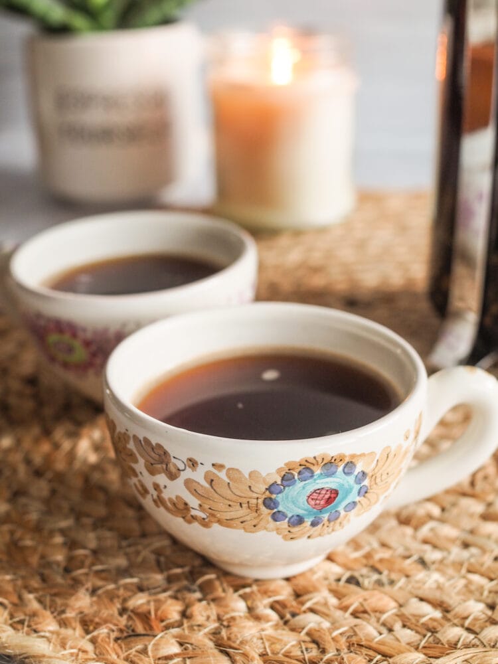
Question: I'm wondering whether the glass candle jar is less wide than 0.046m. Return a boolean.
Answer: False

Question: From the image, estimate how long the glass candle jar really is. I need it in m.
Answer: About 0.100m

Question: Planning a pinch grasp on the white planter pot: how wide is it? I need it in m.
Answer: About 0.098m

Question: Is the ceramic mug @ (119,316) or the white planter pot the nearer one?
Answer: The ceramic mug

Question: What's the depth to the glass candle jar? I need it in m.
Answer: About 0.678m

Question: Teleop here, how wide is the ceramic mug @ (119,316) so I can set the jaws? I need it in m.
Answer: About 0.093m

